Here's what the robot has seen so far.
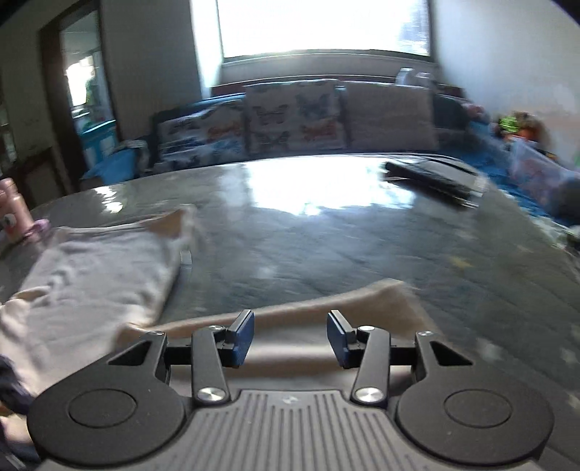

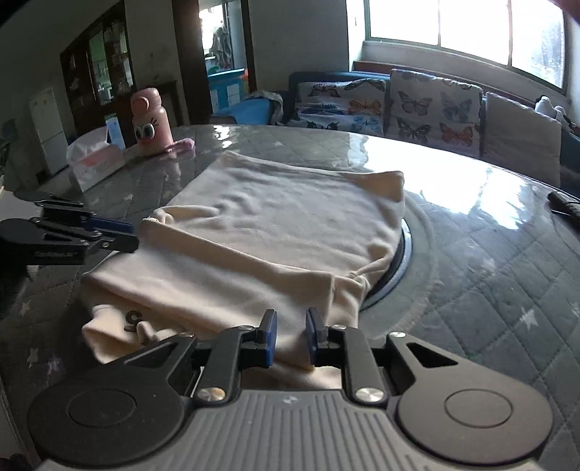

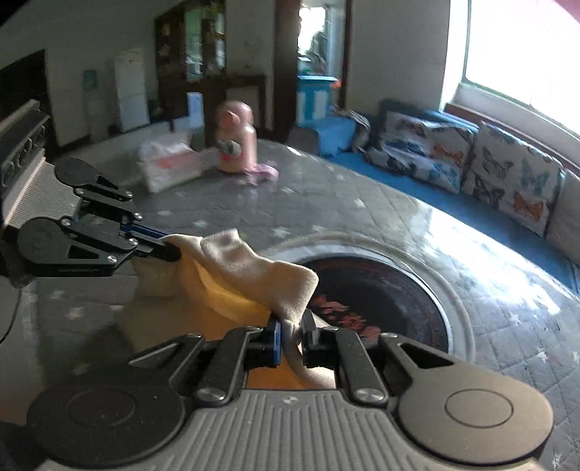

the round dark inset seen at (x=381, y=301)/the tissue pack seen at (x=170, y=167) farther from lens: the tissue pack
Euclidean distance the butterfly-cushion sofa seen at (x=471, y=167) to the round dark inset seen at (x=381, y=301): 1514mm
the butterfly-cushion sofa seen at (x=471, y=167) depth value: 1307mm
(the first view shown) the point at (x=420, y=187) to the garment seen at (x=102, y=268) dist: 477mm
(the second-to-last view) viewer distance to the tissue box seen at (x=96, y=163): 435mm
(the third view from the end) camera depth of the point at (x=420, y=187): 385mm
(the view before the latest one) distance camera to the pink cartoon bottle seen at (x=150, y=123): 473mm
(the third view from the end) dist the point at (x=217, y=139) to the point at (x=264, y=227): 1472mm
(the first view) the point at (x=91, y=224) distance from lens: 393mm
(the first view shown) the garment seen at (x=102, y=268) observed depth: 288mm
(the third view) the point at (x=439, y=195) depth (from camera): 1283mm
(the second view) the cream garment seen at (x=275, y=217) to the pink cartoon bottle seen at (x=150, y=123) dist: 405mm
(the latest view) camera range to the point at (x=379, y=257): 373mm
